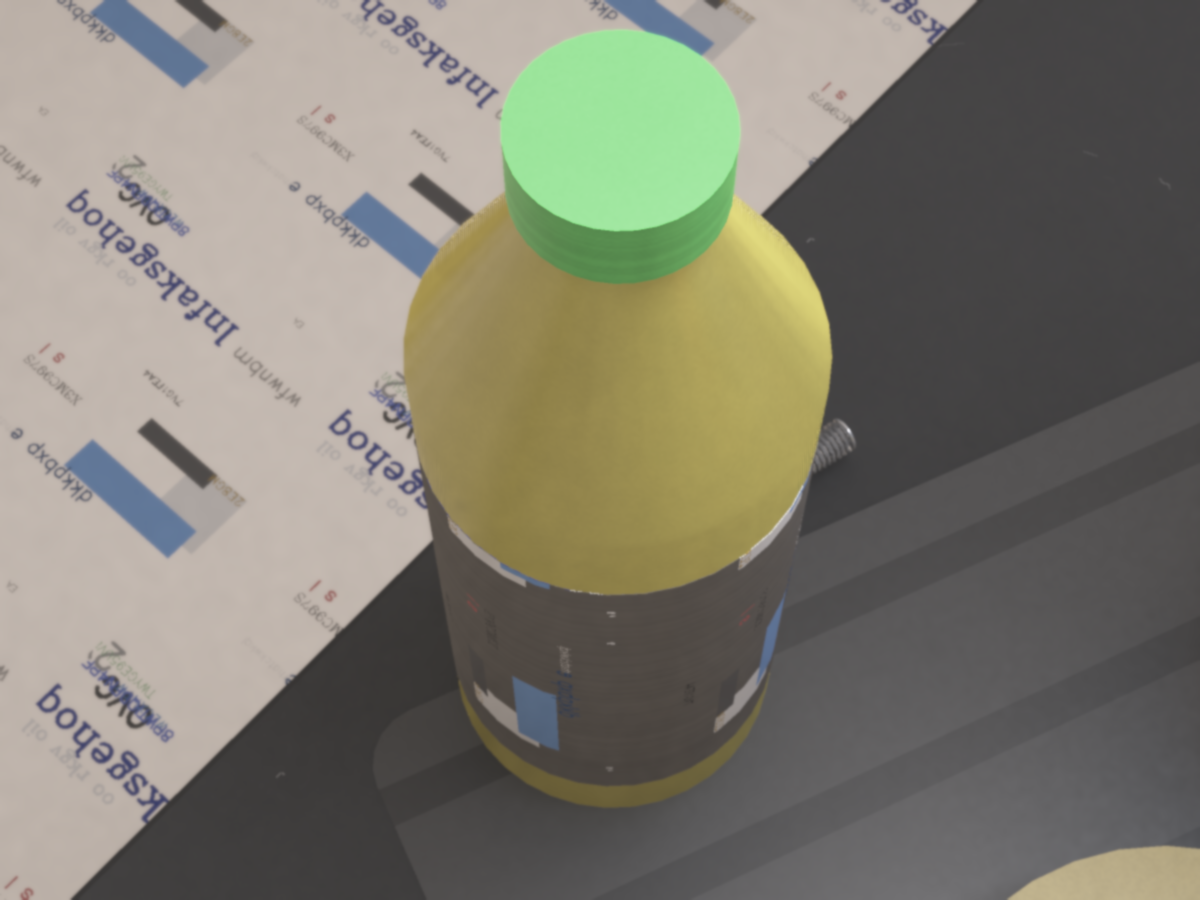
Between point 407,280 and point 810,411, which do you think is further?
point 407,280

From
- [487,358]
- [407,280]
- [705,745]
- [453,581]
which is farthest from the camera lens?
[407,280]

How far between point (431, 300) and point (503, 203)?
0.023 m

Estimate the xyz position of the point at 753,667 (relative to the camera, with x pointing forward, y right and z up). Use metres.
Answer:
(0.393, 0.028, -0.039)

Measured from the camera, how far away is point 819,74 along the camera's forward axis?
153.9cm

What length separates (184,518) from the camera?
139.1 cm

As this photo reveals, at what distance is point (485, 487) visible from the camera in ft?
1.021

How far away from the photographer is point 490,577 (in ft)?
1.112

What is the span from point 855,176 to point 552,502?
0.211m

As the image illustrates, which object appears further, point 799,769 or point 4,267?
point 4,267

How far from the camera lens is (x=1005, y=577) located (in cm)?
45.2

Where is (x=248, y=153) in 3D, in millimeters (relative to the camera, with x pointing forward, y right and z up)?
(1511, -245, 207)

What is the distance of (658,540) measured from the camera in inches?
12.21

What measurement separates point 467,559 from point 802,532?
132mm

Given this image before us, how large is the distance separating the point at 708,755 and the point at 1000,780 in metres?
0.061

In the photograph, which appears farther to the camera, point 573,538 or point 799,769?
point 799,769

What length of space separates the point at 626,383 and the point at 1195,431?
21.4 cm

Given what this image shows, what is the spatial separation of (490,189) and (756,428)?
3.964 feet

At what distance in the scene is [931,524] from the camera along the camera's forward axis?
457 mm

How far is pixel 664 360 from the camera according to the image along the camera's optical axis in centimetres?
29.1

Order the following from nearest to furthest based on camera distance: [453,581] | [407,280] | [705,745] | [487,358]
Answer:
1. [487,358]
2. [453,581]
3. [705,745]
4. [407,280]

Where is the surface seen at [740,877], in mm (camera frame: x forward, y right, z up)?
(425, 28, -84)

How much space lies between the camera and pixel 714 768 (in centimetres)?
43.1
